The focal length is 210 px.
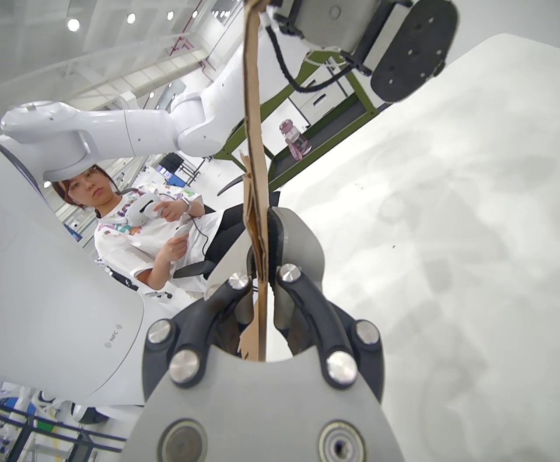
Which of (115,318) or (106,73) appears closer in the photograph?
(115,318)

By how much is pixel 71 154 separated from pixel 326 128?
3.381 feet

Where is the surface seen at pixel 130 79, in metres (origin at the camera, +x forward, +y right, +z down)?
(4.588, -3.445, -3.176)

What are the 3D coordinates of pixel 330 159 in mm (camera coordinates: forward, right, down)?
(544, 133, -149)

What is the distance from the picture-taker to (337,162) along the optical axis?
0.51 meters

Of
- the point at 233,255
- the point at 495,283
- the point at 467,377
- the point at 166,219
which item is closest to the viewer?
the point at 233,255

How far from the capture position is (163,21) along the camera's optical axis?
4643mm

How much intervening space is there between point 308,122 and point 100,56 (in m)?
5.28

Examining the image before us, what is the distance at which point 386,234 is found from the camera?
1.000 ft

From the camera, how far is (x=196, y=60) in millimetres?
5417

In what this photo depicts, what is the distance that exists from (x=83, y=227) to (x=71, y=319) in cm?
521.5

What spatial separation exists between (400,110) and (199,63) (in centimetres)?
681.9

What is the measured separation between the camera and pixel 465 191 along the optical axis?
9.90 inches

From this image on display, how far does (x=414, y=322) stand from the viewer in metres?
0.22

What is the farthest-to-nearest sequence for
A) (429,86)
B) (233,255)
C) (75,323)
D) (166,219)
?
(166,219), (429,86), (75,323), (233,255)

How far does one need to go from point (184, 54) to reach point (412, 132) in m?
7.18

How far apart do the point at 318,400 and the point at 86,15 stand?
5906mm

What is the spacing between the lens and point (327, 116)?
3.541 feet

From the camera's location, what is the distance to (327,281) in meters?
0.34

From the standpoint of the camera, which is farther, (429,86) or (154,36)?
(154,36)

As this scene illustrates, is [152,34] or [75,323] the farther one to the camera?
[152,34]

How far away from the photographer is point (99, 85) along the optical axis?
163.81 inches

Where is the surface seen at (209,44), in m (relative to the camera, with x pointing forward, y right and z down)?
(5.402, -1.874, -4.622)
